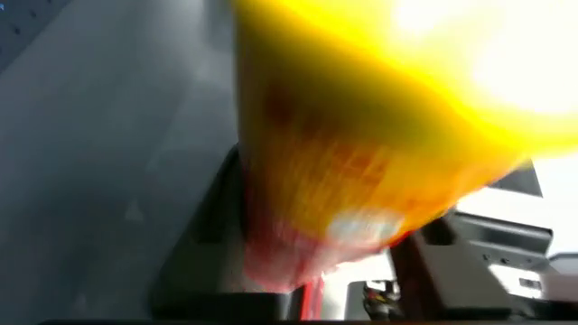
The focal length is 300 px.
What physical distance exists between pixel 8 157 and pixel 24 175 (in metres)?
0.020

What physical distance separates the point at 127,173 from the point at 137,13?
0.200m

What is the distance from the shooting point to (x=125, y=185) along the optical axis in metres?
0.222

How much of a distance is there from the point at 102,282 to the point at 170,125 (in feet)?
0.423

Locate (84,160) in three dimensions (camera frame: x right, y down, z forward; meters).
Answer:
(-0.161, -0.007, 0.226)

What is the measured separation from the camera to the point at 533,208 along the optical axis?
1.344 ft

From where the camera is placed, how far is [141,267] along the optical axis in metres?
0.199

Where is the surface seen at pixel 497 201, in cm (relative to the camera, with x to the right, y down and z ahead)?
(28.6, 4.5, 41.0)

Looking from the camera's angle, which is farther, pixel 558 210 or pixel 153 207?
pixel 558 210

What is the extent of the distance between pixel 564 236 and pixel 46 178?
581mm

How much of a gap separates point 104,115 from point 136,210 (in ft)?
0.310

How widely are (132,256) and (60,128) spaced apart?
0.412 ft

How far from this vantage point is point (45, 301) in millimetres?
182

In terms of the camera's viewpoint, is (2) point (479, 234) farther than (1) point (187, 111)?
Yes

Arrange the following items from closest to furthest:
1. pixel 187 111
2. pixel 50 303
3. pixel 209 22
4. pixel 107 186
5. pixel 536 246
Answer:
pixel 50 303 → pixel 107 186 → pixel 187 111 → pixel 209 22 → pixel 536 246

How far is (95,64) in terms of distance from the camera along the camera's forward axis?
27.2 cm

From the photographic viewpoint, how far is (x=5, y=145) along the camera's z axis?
8.66 inches

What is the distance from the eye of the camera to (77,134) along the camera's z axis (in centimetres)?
23.5

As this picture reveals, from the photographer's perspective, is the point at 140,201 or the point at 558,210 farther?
the point at 558,210

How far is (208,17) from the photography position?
32.7 centimetres

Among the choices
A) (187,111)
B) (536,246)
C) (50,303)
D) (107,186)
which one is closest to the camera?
(50,303)

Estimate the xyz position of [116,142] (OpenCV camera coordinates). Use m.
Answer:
(-0.142, -0.022, 0.237)

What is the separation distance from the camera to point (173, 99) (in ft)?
0.870
